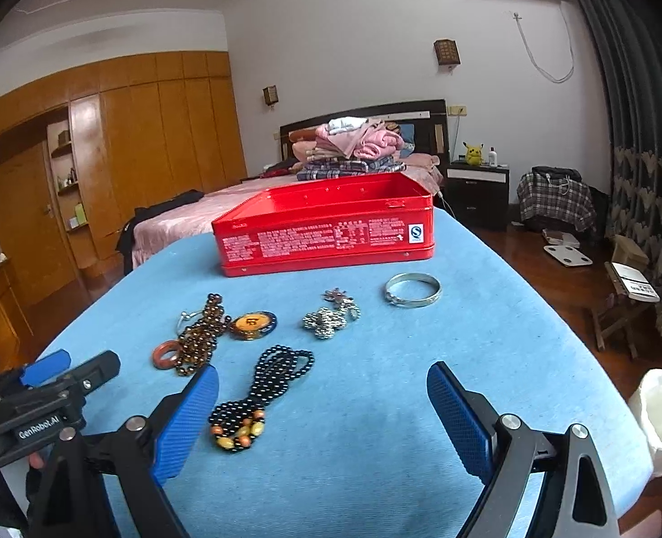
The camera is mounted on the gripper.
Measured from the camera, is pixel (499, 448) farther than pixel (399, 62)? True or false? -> False
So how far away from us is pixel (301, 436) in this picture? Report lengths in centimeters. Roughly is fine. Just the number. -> 12
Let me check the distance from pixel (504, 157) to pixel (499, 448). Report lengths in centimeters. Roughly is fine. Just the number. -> 244
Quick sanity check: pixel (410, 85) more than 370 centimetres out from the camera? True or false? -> False
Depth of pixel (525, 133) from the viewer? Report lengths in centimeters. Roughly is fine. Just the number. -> 161
